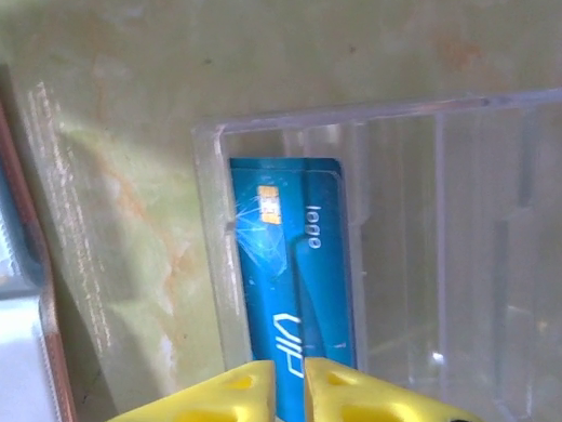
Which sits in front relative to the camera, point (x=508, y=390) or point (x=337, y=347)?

Closer: point (x=337, y=347)

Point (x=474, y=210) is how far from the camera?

Approximately 14.6 cm.

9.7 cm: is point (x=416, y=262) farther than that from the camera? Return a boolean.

true

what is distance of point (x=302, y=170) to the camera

The camera is 10.7 cm from point (x=302, y=170).

